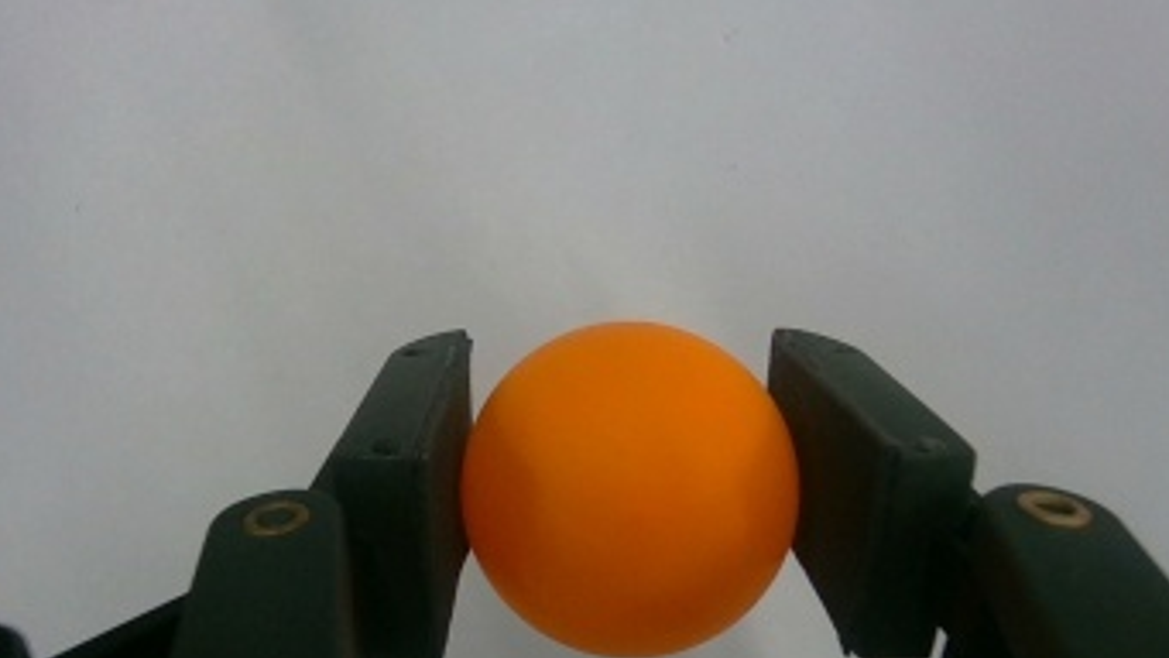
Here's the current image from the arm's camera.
Operator: At what distance from the camera does the orange ball appear? Round it.
Robot: About 3 in
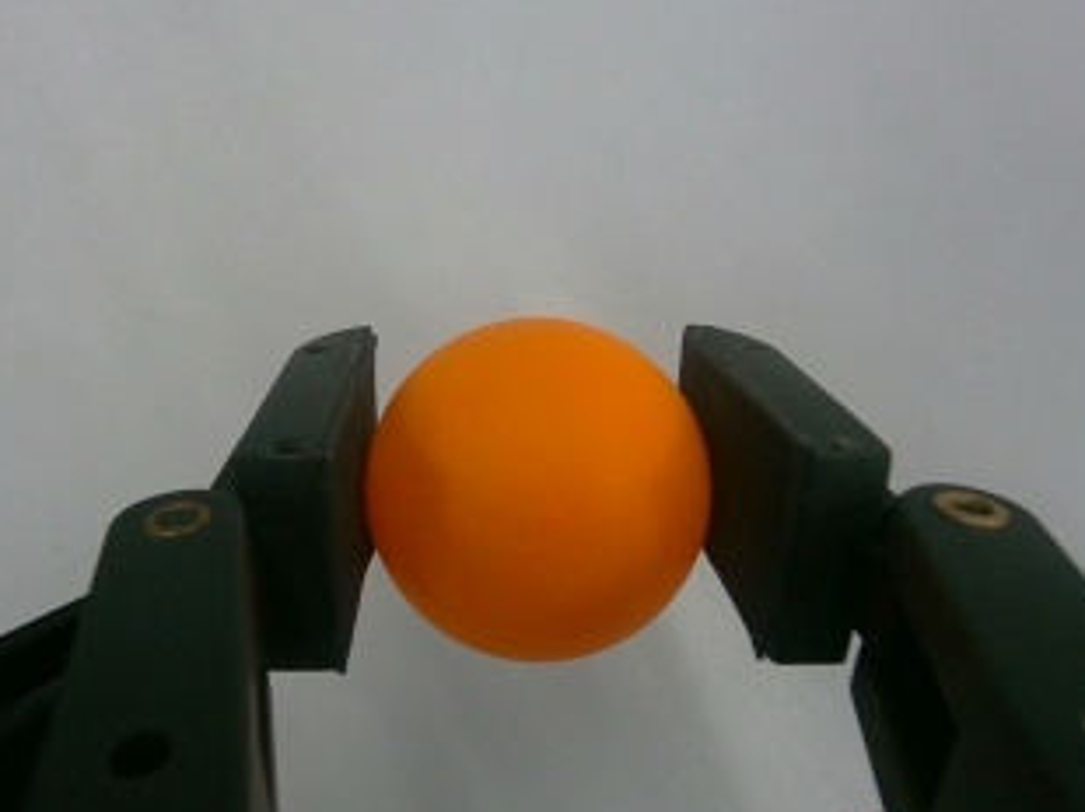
Operator: At what distance from the camera does the orange ball appear? Round it.
Robot: About 3 in
